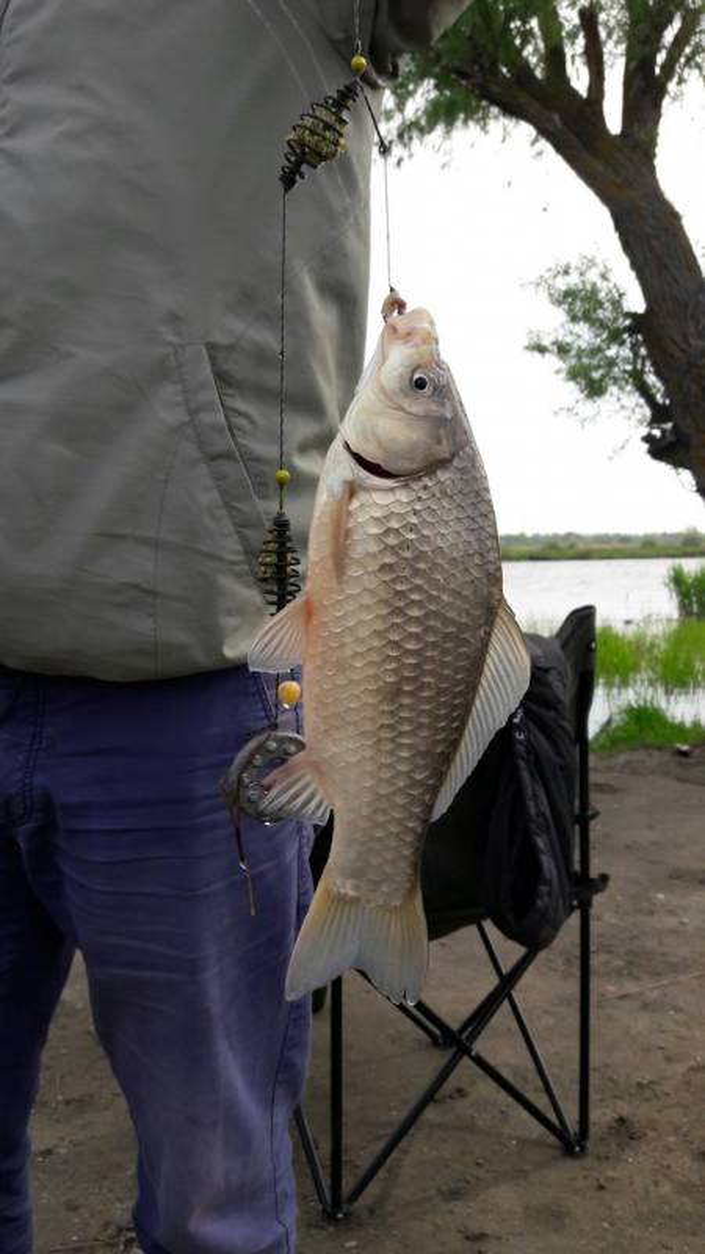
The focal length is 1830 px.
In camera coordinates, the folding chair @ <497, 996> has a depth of 232.1 cm.
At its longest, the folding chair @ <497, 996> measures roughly 85.0 cm.
